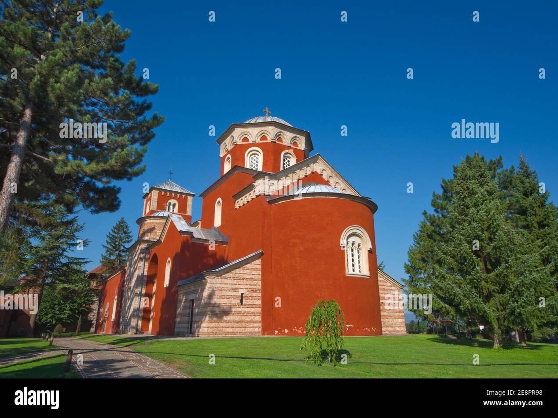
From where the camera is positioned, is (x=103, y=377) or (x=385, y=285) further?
(x=385, y=285)

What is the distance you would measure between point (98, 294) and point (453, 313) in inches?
1572

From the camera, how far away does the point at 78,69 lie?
13169 mm

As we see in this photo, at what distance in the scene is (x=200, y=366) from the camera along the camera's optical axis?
8013 mm

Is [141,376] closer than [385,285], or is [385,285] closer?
[141,376]

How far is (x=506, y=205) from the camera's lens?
18.2 metres

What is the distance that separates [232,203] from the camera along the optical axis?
22.8m

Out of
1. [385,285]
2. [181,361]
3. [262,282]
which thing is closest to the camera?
[181,361]

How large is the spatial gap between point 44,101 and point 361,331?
55.3ft

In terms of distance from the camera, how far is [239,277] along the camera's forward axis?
1772 centimetres

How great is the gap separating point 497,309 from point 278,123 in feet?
54.5

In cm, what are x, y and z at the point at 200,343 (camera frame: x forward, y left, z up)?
(1261, 285, -490)

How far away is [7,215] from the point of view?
12307mm

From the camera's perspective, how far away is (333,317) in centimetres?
853

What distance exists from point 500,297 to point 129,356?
1283cm

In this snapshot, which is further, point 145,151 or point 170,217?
point 170,217

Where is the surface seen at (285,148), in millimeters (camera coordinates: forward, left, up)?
(23782, -432, 4121)

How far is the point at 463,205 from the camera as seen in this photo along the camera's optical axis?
576 inches

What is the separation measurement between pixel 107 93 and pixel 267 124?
37.6ft

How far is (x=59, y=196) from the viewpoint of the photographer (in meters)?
14.5

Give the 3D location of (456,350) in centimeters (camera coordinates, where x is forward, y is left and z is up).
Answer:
(1225, -623, -497)

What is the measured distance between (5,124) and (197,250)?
1141 cm
